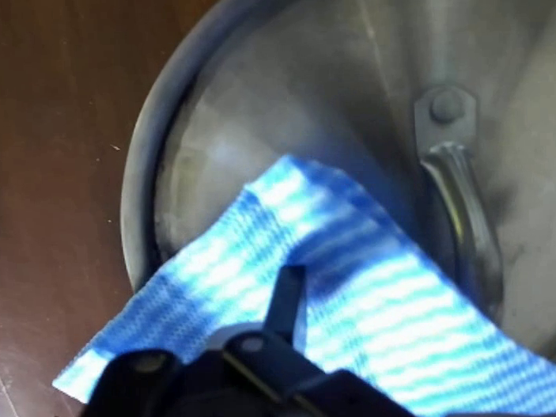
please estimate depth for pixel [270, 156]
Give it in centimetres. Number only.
17.9
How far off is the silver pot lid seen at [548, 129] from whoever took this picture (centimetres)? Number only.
17.2
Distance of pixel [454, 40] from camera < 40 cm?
Yes.
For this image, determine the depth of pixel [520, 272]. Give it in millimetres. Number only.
190
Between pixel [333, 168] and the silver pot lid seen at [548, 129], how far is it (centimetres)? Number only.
6.8
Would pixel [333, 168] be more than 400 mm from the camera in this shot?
No.
